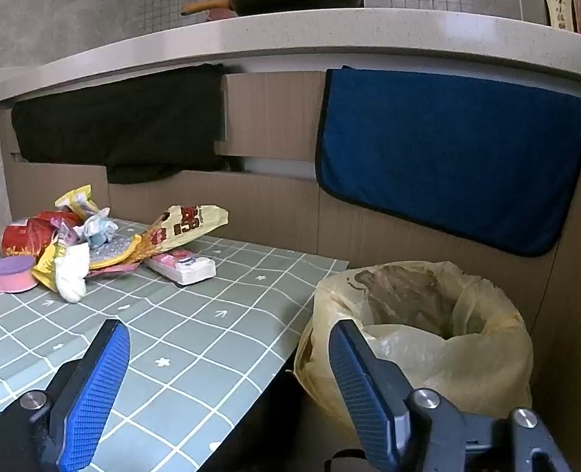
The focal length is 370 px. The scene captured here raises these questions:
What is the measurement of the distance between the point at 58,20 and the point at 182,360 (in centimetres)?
119.4

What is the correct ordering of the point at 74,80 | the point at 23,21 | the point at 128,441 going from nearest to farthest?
1. the point at 128,441
2. the point at 74,80
3. the point at 23,21

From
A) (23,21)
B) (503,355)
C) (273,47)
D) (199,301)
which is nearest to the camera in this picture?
(503,355)

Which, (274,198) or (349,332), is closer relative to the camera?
(349,332)

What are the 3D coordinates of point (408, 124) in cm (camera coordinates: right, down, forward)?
(15.5, -14.0, 44.3)

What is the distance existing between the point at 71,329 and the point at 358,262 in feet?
1.280

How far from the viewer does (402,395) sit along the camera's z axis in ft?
0.264

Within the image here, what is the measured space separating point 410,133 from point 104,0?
1249 millimetres

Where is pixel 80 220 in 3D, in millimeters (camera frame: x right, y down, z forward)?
(-347, -25, 545)

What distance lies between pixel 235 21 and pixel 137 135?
27.2 centimetres

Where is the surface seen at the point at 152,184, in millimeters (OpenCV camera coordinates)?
(-249, -94, 634)

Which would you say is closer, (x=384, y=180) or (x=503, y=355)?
(x=503, y=355)

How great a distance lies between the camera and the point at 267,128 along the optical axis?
0.523 m

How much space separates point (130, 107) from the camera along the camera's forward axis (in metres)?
0.582

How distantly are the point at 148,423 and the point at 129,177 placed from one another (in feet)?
1.691

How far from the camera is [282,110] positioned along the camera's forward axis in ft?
1.658

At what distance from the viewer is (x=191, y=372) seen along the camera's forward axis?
0.299 metres

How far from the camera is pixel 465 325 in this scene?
1.269 ft

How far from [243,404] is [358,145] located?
1.132 feet

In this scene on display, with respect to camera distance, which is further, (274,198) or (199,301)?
(274,198)

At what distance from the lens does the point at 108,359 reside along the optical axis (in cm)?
8.8

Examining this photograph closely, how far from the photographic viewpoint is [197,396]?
0.272 metres

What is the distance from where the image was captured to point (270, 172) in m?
0.555
